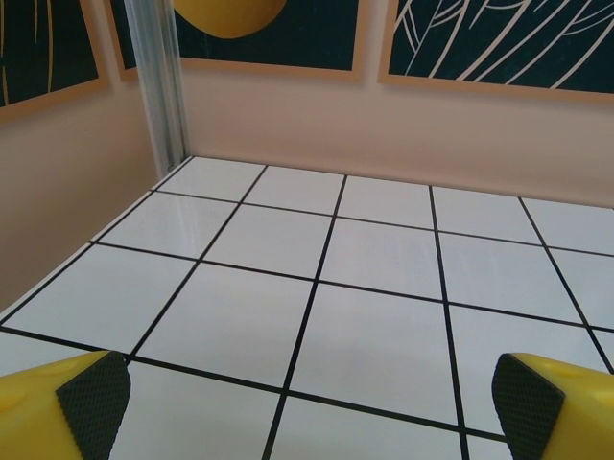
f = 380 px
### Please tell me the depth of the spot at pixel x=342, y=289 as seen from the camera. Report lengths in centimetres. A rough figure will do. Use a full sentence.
The z-distance from the camera to the spot at pixel x=342, y=289 is 30 centimetres.

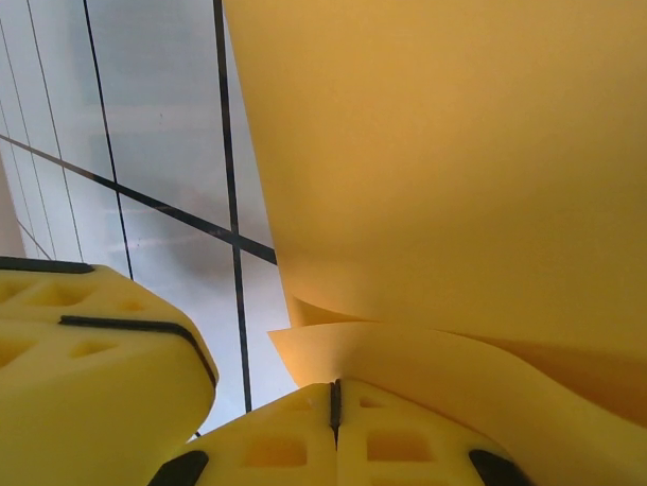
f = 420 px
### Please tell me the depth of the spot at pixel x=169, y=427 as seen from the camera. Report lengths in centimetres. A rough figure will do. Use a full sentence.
The z-distance from the camera to the spot at pixel x=169, y=427 is 7 centimetres.

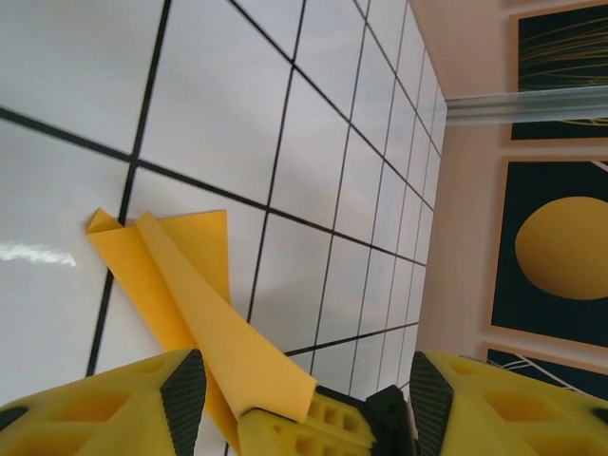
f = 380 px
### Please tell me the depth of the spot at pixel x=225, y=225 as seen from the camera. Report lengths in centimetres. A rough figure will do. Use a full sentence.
The z-distance from the camera to the spot at pixel x=225, y=225 is 21 centimetres.

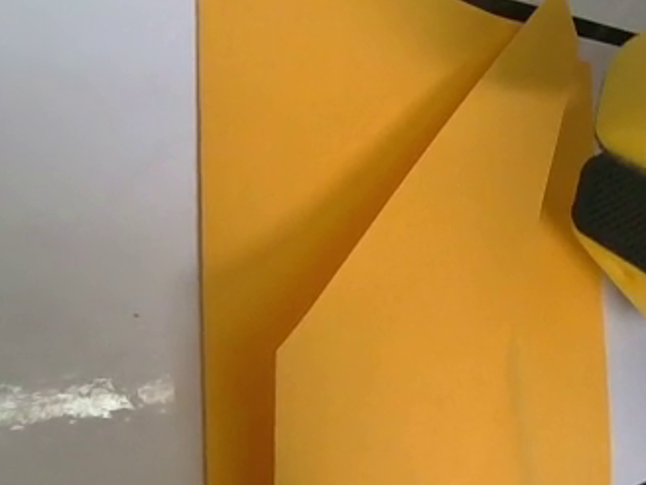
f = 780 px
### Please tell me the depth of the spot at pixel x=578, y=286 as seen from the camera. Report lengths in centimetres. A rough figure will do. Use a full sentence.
The z-distance from the camera to the spot at pixel x=578, y=286 is 15 centimetres.

